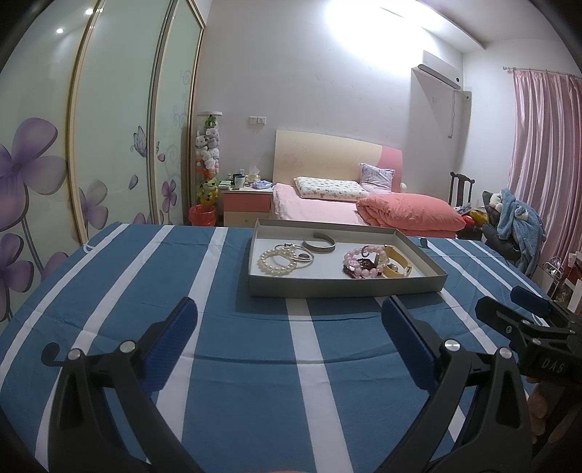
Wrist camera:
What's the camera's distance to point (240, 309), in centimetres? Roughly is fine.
26 cm.
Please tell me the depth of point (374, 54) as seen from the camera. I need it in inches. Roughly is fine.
70 in.
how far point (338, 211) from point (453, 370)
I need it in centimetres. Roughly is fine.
168 cm.
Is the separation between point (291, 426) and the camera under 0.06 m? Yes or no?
No.
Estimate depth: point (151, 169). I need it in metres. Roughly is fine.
1.26 m.
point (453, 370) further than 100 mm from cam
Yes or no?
No.
